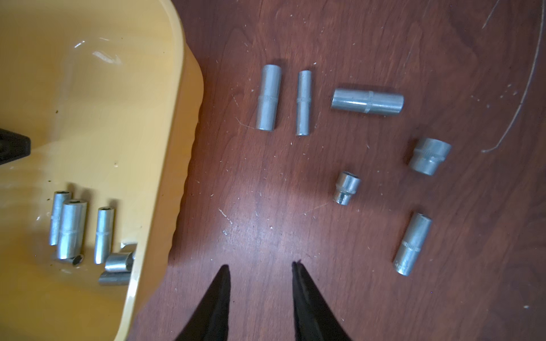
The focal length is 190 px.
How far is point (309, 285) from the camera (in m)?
0.077
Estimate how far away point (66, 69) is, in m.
0.188
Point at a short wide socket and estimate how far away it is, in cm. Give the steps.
Position in the image: (347, 182)
Edges: (339, 203), (351, 173)
Span in pixels = sqrt((351 - 339)^2 + (203 - 173)^2) = 32 px
True span: about 2.4 cm
Depth = focal length * true span / span in pixels = 190 * 2.4 / 32 = 14.2 cm
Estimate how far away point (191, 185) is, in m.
0.187
